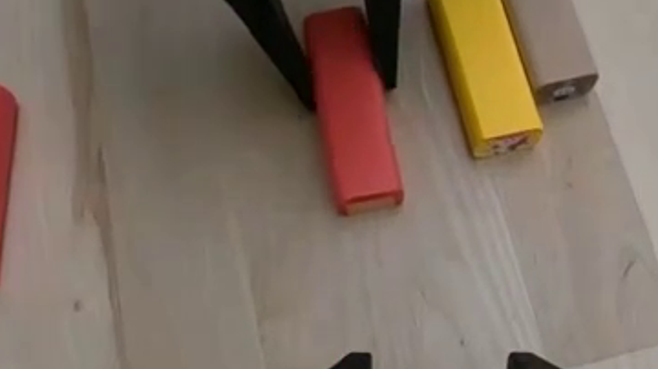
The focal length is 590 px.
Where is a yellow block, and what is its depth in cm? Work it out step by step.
Pixel: (481, 55)
Opposite edges: (446, 65), (516, 45)
Span in pixels = √((516 − 446)² + (65 − 45)²) = 73 px
Real span ≈ 2.6 cm
Distance from the camera = focal length × real span ÷ span in pixels = 590 × 2.6 ÷ 73 = 21.0 cm
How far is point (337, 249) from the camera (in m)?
0.210
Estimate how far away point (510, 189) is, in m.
0.214
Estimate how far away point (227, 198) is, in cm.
21.6
